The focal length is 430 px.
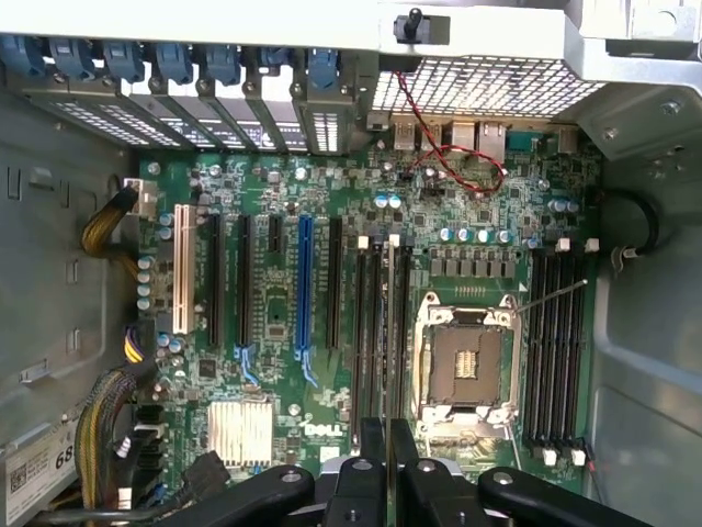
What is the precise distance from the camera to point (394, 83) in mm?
220

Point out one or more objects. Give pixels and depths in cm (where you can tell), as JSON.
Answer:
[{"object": "CPU socket", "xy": [463, 367], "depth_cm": 31.0}, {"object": "ram", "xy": [389, 328]}]

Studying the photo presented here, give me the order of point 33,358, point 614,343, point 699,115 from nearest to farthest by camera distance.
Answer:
point 699,115, point 33,358, point 614,343

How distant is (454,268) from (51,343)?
0.800 ft

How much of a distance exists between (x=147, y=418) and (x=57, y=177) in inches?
6.65

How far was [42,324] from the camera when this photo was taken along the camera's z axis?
21.5 centimetres

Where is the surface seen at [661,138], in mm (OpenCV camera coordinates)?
(153, -63, 209)

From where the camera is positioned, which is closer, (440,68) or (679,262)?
(440,68)

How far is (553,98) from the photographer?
0.23 meters

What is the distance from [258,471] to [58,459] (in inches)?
4.88

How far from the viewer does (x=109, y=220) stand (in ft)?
0.76

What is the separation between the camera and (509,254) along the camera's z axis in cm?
30.8

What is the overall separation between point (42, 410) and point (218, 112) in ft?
0.57

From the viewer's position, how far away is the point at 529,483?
0.321ft

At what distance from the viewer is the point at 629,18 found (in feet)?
0.55

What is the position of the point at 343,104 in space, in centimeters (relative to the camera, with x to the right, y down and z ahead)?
(-0.3, -7.3, 19.1)

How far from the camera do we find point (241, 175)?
0.982ft

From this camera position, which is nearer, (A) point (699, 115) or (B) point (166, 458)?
(A) point (699, 115)
